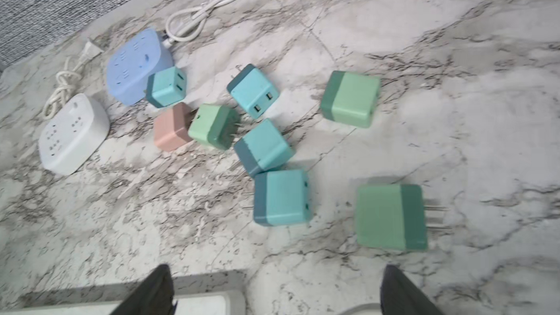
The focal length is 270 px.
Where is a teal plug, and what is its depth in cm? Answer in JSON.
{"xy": [166, 83], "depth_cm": 34.8}
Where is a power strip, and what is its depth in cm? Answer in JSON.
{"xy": [73, 134], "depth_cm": 37.4}
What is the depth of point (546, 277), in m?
0.164
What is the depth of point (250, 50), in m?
0.352
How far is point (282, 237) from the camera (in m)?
0.236
